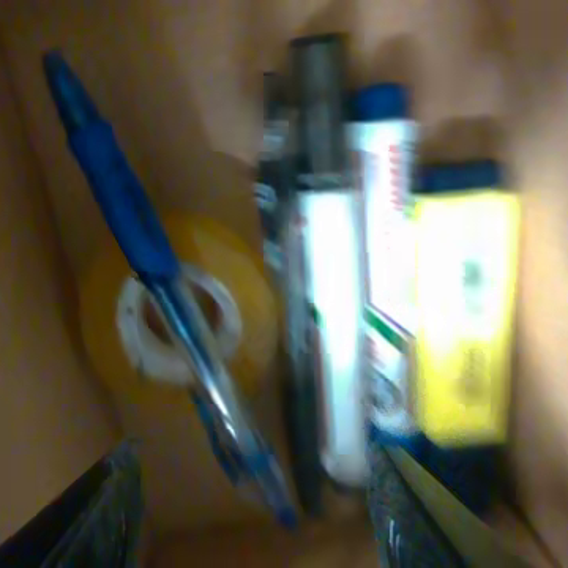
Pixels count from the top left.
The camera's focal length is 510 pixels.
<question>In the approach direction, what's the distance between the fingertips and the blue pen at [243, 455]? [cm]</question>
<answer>4.3 centimetres</answer>
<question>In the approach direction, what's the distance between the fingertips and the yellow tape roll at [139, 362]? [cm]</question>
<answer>5.2 centimetres</answer>
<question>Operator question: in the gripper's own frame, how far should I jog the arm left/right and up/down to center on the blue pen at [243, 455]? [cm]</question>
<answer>Left by 0.5 centimetres and down by 3.7 centimetres</answer>
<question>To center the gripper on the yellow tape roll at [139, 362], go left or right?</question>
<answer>Left</answer>
